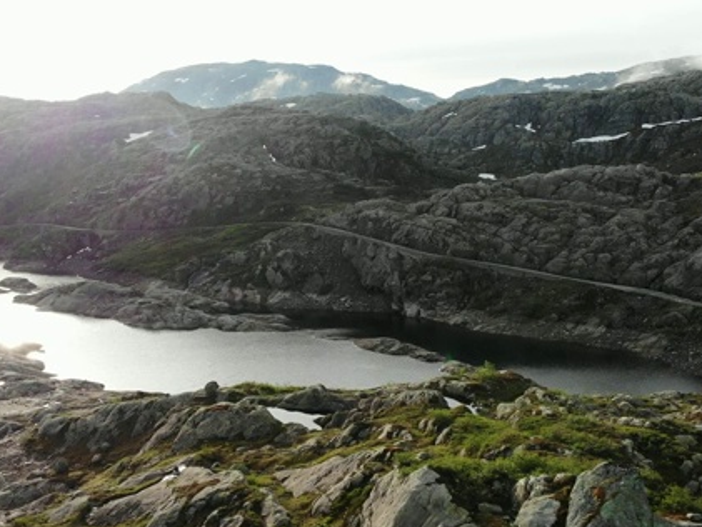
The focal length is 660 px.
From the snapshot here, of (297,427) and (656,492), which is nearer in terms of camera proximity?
(656,492)

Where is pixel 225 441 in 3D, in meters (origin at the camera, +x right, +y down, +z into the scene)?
(-10.17, 14.49, 53.35)

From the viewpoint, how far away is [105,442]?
62475 millimetres

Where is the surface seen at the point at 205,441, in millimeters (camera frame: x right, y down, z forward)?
(-11858, 14571, 53567)

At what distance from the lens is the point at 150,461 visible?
52.7 metres

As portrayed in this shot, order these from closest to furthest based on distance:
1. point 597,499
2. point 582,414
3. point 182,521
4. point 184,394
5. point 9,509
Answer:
1. point 597,499
2. point 182,521
3. point 582,414
4. point 9,509
5. point 184,394

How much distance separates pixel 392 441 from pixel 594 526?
18.3 meters

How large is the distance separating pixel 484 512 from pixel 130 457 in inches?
1451

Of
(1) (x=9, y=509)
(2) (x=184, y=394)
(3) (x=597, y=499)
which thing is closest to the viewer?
(3) (x=597, y=499)

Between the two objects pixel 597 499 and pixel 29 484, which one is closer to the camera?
pixel 597 499

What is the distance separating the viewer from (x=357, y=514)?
31.6 meters

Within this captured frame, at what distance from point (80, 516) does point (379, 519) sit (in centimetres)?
2342

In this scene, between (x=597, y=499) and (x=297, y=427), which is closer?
(x=597, y=499)

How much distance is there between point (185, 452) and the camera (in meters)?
52.2

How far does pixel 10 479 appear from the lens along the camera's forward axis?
60289 mm

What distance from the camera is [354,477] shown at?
34622 millimetres

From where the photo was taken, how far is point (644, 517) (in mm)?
26130

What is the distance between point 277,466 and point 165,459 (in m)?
11.9

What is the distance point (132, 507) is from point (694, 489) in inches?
1269

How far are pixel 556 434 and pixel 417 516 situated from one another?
40.8 ft

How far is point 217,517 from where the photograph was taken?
36522 millimetres

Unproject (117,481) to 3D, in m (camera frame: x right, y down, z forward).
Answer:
(-18.13, 16.97, 50.75)

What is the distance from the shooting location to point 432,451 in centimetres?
3674
